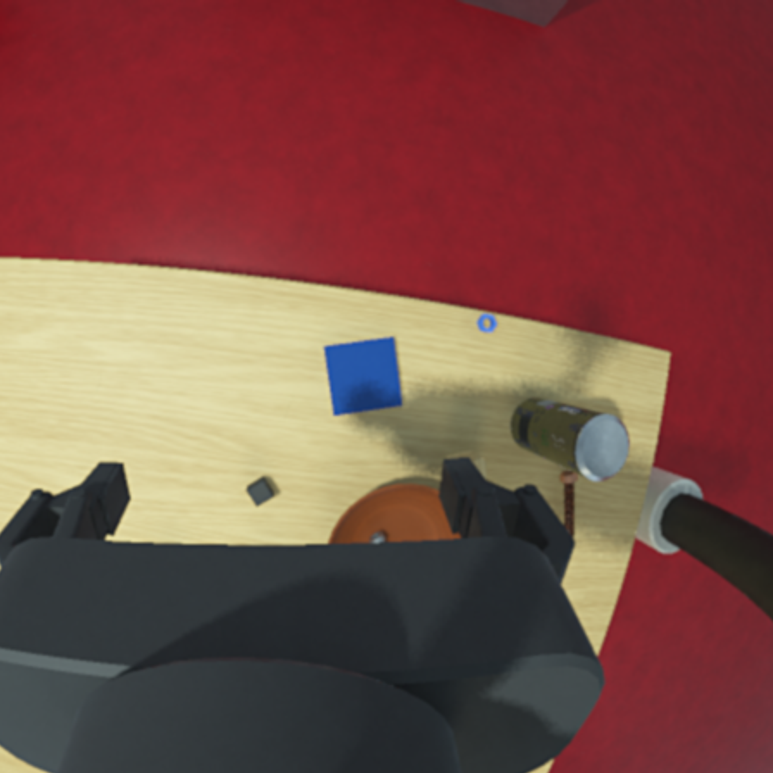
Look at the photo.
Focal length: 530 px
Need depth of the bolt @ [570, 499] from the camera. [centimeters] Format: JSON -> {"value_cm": 49.3}
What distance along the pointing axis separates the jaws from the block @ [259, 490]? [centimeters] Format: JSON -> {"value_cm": 24.3}
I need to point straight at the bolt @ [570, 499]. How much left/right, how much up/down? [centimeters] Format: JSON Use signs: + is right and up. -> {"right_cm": 27.7, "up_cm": -19.6}
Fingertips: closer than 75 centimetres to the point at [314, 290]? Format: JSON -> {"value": true}
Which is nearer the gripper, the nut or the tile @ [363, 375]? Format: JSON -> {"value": "tile"}
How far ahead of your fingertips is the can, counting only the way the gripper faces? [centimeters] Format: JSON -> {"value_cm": 17.6}
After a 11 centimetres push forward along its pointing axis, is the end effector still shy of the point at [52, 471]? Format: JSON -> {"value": true}
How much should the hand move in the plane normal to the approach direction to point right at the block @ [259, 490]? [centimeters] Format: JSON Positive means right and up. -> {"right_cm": -3.4, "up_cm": -17.0}
